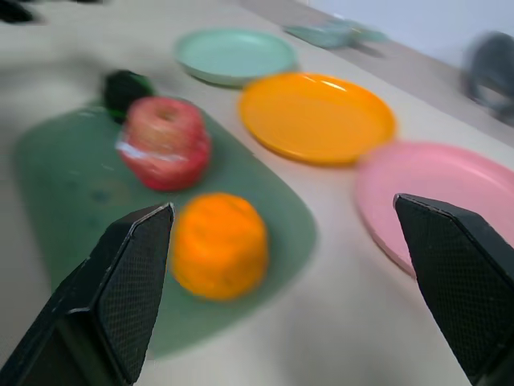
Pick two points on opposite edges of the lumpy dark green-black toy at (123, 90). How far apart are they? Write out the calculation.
Real span ≈ 5.1 cm
Endpoints: (106, 107), (140, 75)
Span in pixels = √((140 - 106)² + (107 - 75)²) = 47 px
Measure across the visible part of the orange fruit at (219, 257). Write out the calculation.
Real span ≈ 7.2 cm
Endpoints: (216, 299), (224, 194)
Span in pixels = √((224 - 216)² + (299 - 194)²) = 105 px
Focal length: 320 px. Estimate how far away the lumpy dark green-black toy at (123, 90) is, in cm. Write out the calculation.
Depth = focal length · real span / span in pixels = 320 · 5.1 / 47 = 34.7 cm
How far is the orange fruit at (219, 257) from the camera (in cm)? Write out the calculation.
Depth = focal length · real span / span in pixels = 320 · 7.2 / 105 = 21.9 cm
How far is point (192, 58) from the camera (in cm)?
51.7
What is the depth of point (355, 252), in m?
0.265
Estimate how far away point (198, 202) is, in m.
0.218
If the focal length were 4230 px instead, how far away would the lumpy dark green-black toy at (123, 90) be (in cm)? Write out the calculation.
Depth = focal length · real span / span in pixels = 4230 · 5.1 / 47 = 459.0 cm
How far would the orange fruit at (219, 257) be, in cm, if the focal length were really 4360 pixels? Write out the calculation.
Depth = focal length · real span / span in pixels = 4360 · 7.2 / 105 = 299.0 cm
